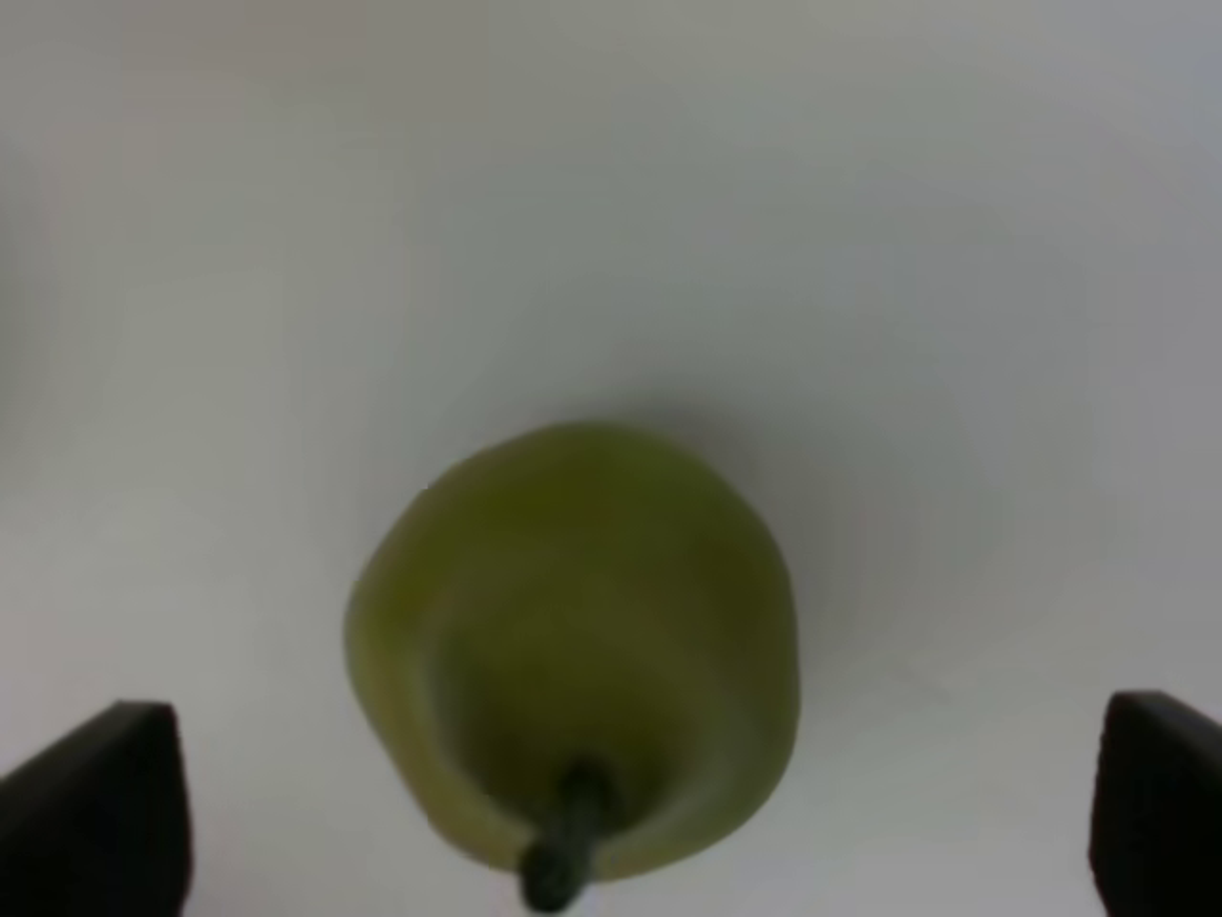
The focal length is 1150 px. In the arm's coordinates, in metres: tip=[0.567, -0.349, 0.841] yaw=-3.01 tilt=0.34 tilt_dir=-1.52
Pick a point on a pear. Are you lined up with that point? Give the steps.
Pear: at (575, 658)
Spot straight below the gripper: (645, 725)
Error right in the image ≈ -0.008 m
Error up in the image ≈ 0.006 m
Image right, in the arm's axes = (cos(yaw), sin(yaw)) = (cos(-3.01), sin(-3.01)) = (-0.991, -0.131)
Image up, in the arm's axes = (-sin(yaw), cos(yaw)) = (0.131, -0.991)
Move = error right × image right + error up × image up = -0.008 × (-0.991, -0.131) + 0.006 × (0.131, -0.991) = (0.009, -0.005) m
New position = tip + move = (0.567, -0.349) + (0.009, -0.005) = (0.576, -0.354) m
Distance to move = √(0.009² + (-0.005)²) = 0.010 m
Lined up (within 0.02 m)? 0.010 < 0.02, so yes
